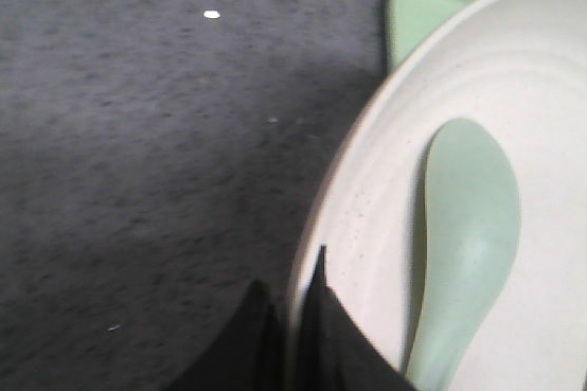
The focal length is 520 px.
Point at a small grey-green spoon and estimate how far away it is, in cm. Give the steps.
Position in the image: (473, 221)
Edge pixels: (457, 366), (479, 125)
Apparent span = √((479 − 457)² + (366 − 125)²) = 242 px
True span ≈ 8.3 cm
Depth = focal length × true span ÷ apparent span = 520 × 8.3 ÷ 242 = 17.8 cm
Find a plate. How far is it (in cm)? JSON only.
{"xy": [532, 63], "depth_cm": 18.5}
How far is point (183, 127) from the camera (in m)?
0.232
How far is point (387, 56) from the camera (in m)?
0.307
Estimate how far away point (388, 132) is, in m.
0.153
